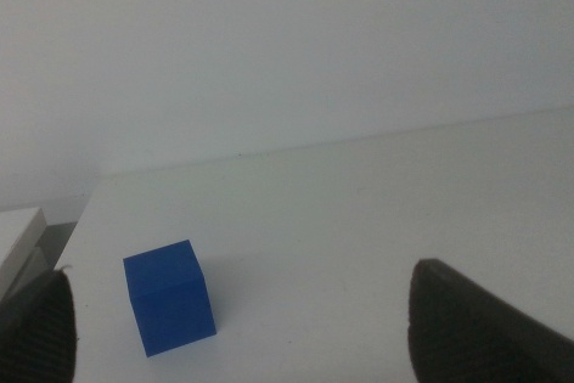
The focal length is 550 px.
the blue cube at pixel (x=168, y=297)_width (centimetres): 4.8
